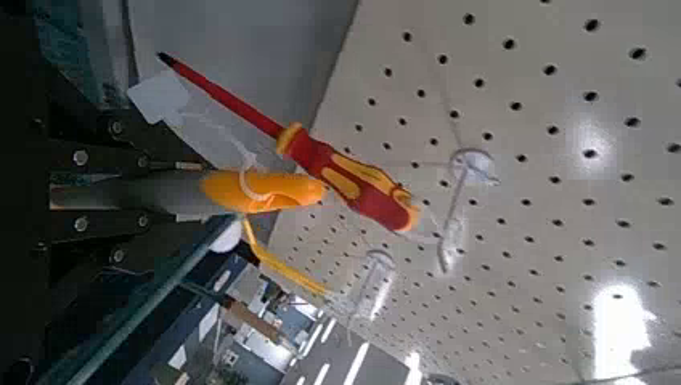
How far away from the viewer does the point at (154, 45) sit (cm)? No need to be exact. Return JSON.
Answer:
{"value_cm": 40}
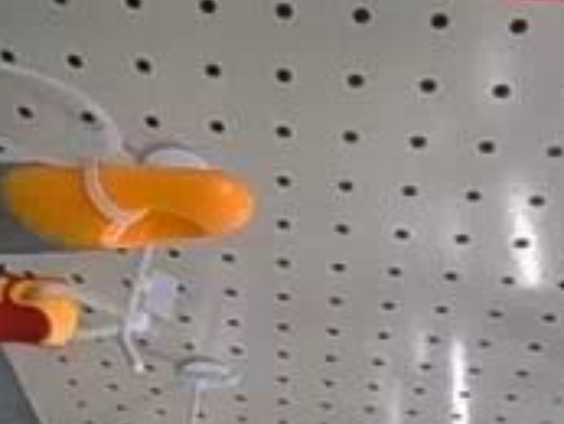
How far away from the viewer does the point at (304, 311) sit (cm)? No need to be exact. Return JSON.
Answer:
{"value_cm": 40}
